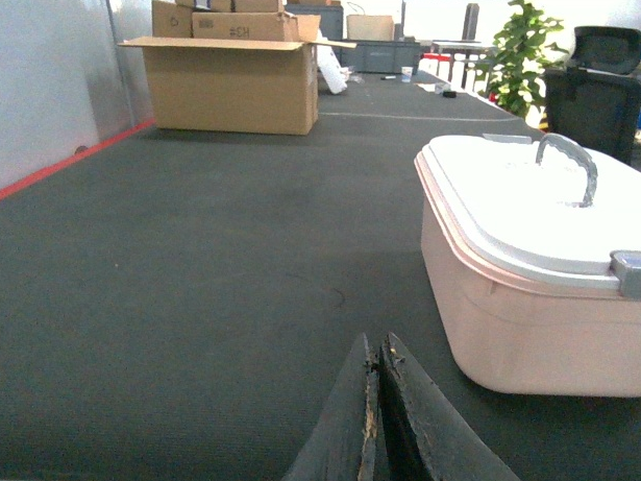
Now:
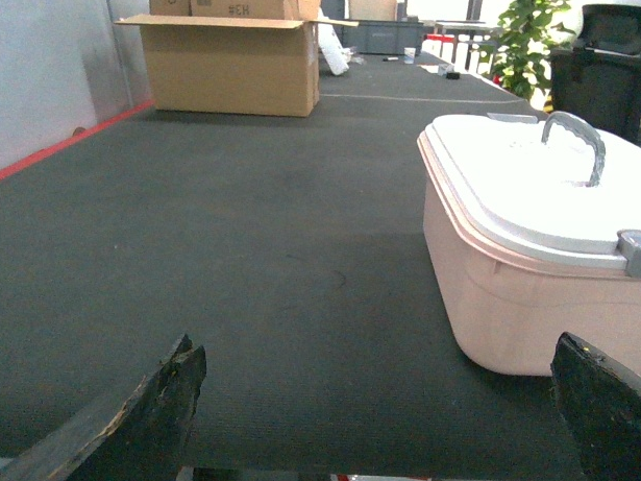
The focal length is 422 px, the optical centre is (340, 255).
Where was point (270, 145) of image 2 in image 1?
[269, 163]
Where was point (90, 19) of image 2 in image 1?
[94, 41]
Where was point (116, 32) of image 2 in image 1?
[119, 54]
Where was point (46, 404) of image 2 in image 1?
[44, 425]
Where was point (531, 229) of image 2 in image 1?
[525, 250]
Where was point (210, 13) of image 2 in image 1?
[211, 35]
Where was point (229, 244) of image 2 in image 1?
[229, 263]
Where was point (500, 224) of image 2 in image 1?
[496, 245]
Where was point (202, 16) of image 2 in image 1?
[204, 38]
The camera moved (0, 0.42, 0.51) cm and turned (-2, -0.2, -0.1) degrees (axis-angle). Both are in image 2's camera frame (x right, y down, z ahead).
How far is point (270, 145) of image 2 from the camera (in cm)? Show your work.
In image 1: (269, 163)
Lens distortion: small
With the camera's turn undone = (269, 163) rotated by (2, 0.2, 0.1) degrees = (270, 147)
Disparity in y = 147 - 145 = 2 px, too small to triangulate
Depth ≈ 95.9 cm
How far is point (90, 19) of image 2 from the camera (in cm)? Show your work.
In image 1: (94, 41)
Lens distortion: small
With the camera's turn undone = (94, 41) rotated by (2, 0.2, 0.1) degrees = (92, 22)
Disparity in y = 22 - 19 = 3 px, too small to triangulate
Depth ≈ 104.1 cm
